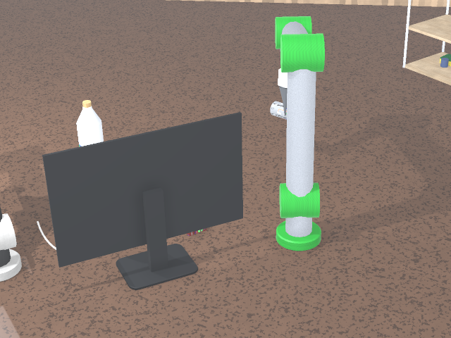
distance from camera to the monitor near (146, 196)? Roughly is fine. It's about 2.4 m away.
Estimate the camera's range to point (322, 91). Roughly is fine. Roughly 3.7 m.
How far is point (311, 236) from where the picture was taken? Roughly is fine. 2.6 m, roughly.
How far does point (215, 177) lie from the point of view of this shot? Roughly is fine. Looks like 2.5 m.
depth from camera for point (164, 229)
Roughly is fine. About 2.4 m.
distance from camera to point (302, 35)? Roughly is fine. Looks like 2.3 m.
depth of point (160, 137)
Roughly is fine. Roughly 2.3 m from the viewpoint.
